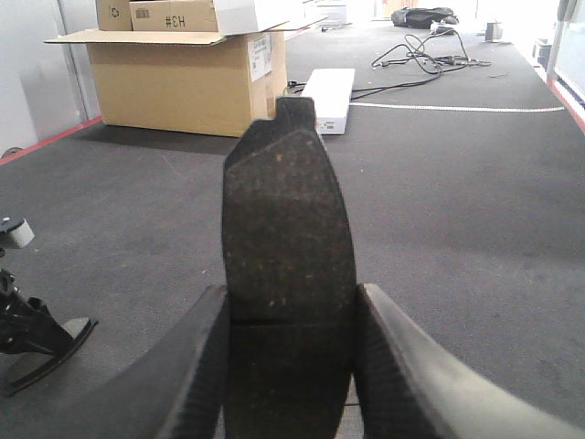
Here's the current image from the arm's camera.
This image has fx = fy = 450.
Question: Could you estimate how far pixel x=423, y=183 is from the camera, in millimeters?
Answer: 853 mm

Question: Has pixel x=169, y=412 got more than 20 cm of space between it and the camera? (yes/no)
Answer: no

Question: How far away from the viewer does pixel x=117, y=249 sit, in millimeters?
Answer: 690 mm

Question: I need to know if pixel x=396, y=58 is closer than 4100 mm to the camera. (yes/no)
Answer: yes

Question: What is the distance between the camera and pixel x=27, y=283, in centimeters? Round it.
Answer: 62 cm

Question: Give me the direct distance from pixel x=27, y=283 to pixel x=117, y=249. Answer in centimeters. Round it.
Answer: 12 cm

